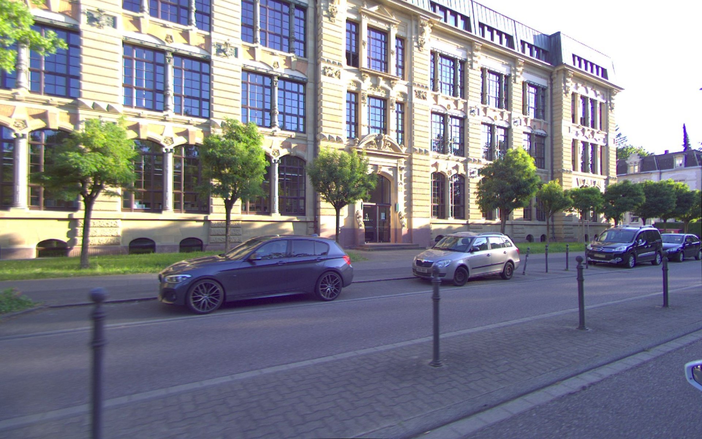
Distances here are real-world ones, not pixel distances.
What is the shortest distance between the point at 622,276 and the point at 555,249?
11889 mm

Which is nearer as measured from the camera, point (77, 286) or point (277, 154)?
point (77, 286)

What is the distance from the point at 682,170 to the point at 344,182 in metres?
63.3

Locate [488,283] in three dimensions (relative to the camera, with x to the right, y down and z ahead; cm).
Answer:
(395, 172, 1055)

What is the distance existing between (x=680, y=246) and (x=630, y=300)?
671 inches

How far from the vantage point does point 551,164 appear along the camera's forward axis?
35445 millimetres

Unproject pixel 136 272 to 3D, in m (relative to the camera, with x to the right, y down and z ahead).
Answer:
(-6.78, 1.51, 11.21)

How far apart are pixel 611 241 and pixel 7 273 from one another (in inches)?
879

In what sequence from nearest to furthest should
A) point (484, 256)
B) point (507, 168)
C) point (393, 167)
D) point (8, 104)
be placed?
point (484, 256)
point (8, 104)
point (507, 168)
point (393, 167)

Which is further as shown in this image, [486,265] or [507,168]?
[507,168]

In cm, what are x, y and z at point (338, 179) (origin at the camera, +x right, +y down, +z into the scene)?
(-69, -183, 1596)

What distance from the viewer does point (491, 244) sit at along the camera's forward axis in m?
11.7

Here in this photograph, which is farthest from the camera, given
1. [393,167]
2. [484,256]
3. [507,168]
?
[393,167]

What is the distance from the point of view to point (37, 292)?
791cm

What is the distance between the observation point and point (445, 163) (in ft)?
93.1

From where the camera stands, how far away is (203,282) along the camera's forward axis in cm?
707

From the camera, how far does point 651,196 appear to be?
31.9 meters

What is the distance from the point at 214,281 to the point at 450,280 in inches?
265

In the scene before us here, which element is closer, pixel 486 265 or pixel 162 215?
pixel 486 265

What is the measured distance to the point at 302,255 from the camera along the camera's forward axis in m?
8.01

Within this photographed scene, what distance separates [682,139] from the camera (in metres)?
65.0

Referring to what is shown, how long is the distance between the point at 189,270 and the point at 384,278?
5.91 meters

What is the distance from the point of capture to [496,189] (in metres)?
21.6
